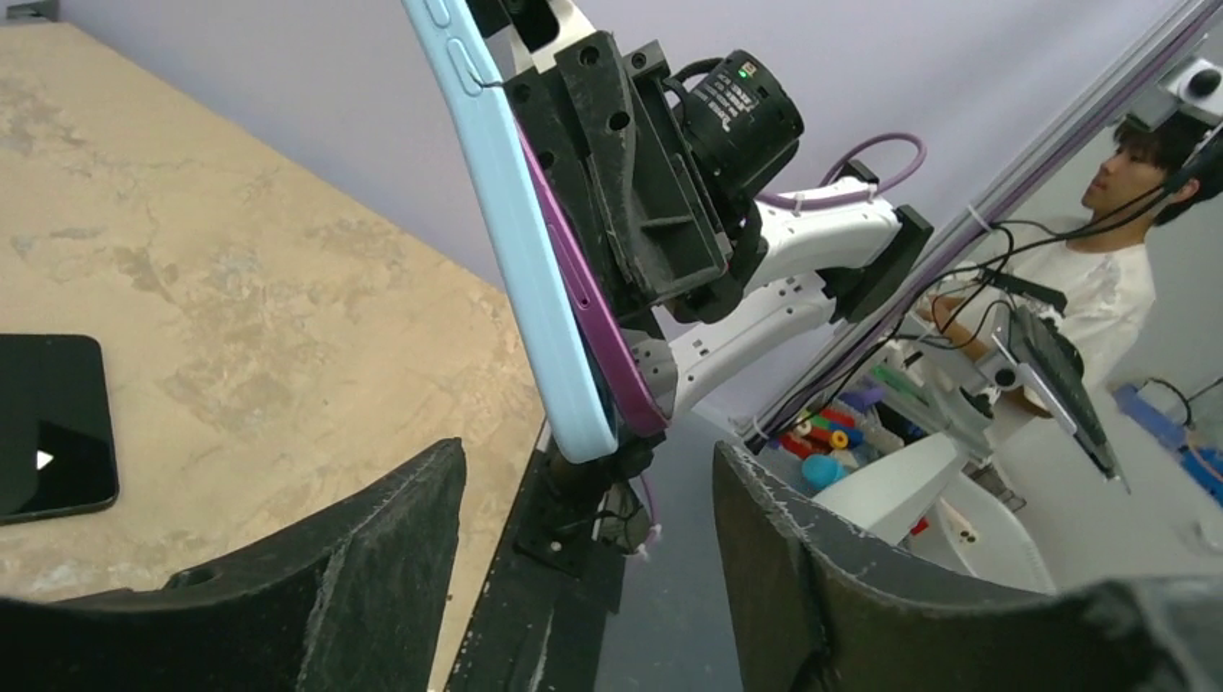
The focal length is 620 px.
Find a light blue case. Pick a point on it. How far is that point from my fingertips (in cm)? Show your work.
Where the fingertips would meet: pixel (587, 453), depth ≈ 14.8 cm
Light blue case: pixel (452, 42), depth ≈ 12.7 cm
Ahead = object depth - fingertip depth = 12.7 - 14.8 = -2.1 cm
Right of the fingertips ≈ -2.7 cm
Down from the fingertips ≈ -8.8 cm
Distance = √(ahead² + right² + down²) = √((-2.1)² + (-2.7)² + (-8.8)²) = 9.4 cm
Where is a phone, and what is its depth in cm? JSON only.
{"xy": [56, 436], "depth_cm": 40.1}
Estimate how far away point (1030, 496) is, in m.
2.363
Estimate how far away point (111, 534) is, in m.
0.386
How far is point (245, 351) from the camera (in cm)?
53.9
